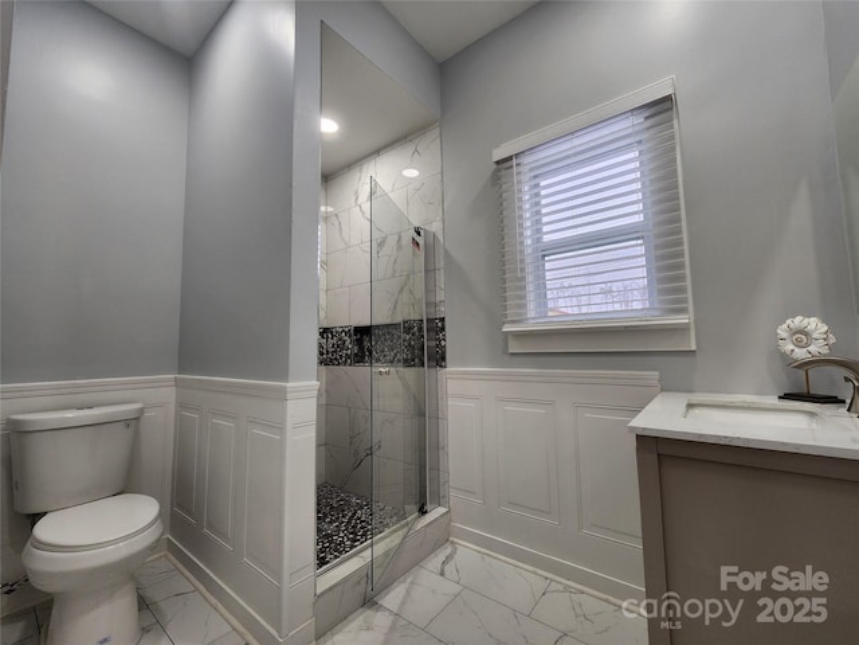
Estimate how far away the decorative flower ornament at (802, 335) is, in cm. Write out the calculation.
Edges: (776, 338), (835, 338)
Physical size ≈ 19.1 cm
Size in the image = 835 − 776 = 59 px
Focal length ≈ 370 px
Distance from the camera = focal length × physical size ÷ size in the image = 370 × 19.1 ÷ 59 = 119.8 cm
